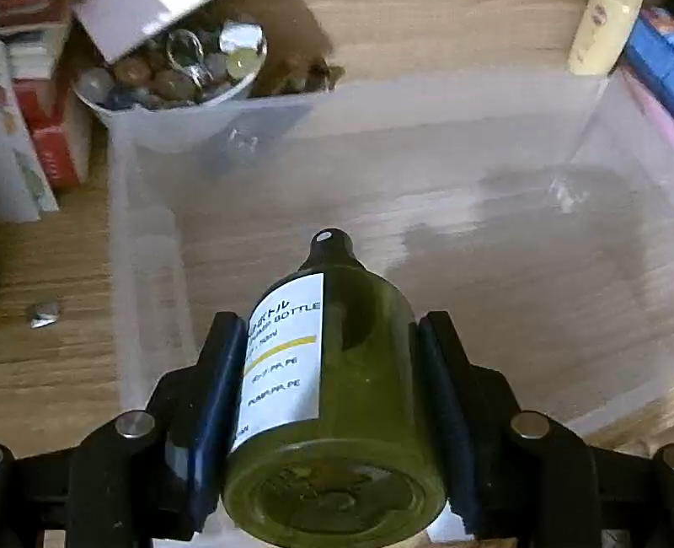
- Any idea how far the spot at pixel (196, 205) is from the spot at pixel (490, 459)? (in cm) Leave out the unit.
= 19.8
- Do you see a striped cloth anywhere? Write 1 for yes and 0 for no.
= 0
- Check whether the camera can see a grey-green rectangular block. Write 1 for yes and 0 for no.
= 0
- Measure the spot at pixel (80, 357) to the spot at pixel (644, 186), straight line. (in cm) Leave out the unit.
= 29.2
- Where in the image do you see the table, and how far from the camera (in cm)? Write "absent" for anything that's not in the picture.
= (419, 23), 33.5 centimetres
